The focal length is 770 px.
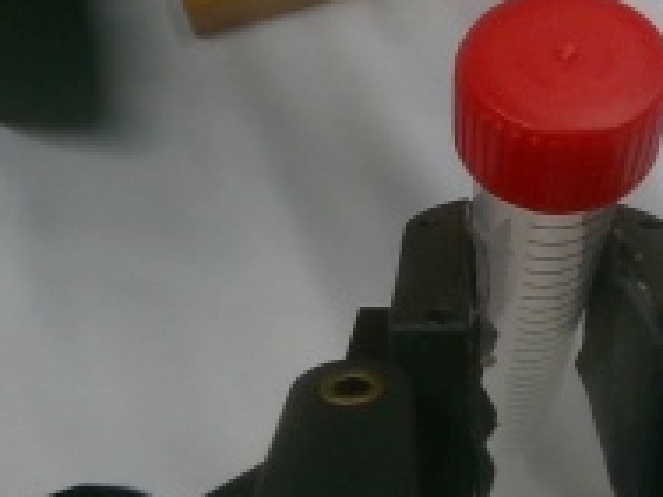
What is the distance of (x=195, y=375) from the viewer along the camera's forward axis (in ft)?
0.76

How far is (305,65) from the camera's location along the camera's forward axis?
0.977 ft

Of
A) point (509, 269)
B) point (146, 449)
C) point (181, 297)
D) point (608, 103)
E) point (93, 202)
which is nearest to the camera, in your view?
point (608, 103)

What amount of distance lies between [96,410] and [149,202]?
0.241 ft

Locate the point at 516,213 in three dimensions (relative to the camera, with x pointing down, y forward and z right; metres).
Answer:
(-0.003, 0.072, 0.018)

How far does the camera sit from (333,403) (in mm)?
68

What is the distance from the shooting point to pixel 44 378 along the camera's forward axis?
0.787 feet

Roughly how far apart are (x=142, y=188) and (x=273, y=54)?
74 millimetres

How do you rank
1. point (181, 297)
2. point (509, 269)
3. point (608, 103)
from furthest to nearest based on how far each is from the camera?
1. point (181, 297)
2. point (509, 269)
3. point (608, 103)

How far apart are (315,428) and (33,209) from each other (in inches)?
9.22

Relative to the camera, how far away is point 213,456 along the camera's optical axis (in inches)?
8.59

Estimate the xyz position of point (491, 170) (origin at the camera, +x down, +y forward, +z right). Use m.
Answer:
(-0.007, 0.063, 0.014)

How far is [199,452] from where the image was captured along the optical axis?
219mm

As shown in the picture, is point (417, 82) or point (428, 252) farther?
point (417, 82)

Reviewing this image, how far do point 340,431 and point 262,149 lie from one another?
0.724 feet

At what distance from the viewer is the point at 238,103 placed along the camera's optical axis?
0.956 feet

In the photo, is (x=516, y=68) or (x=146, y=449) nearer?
(x=516, y=68)

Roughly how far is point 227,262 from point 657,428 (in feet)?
0.63

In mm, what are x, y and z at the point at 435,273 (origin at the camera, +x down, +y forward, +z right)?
(3, 84, 12)

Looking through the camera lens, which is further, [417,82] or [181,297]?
[417,82]

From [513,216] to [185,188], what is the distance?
0.21 m

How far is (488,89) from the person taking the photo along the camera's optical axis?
6.0 centimetres

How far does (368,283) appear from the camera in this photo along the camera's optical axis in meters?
0.24
